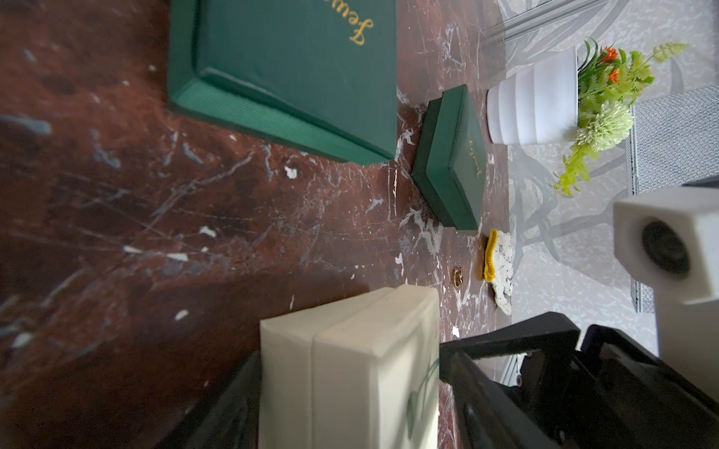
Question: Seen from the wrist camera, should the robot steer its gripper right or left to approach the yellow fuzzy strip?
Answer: right

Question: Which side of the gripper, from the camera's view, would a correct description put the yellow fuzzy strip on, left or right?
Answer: right

